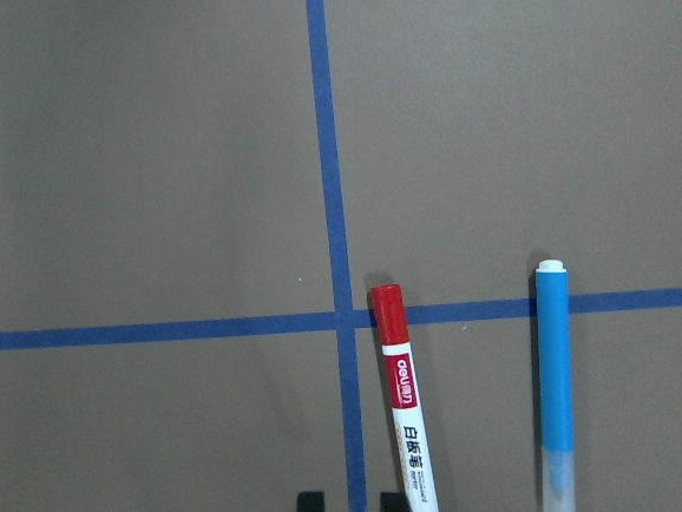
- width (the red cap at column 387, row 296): 16 millimetres
